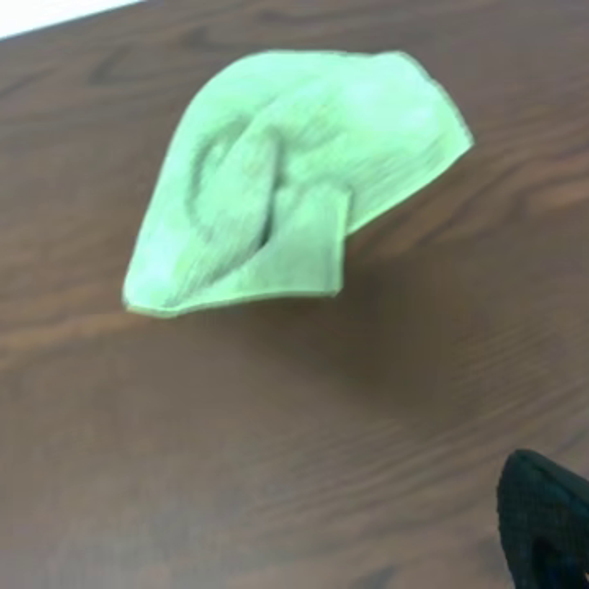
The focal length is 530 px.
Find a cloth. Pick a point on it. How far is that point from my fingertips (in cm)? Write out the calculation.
Where the fingertips would meet: pixel (236, 487), depth ≈ 9.5 cm
Cloth: pixel (283, 182), depth ≈ 37.6 cm
Ahead = object depth − fingertip depth = 37.6 − 9.5 = 28.1 cm
Right of the fingertips ≈ 3.3 cm
Down from the fingertips ≈ -11.3 cm
Straight-line distance = √(ahead² + right² + down²) = √(28.1² + 3.3² + (-11.3)²) = 30.5 cm
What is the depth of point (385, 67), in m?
0.40
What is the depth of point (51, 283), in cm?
38.3
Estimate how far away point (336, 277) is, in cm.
34.9
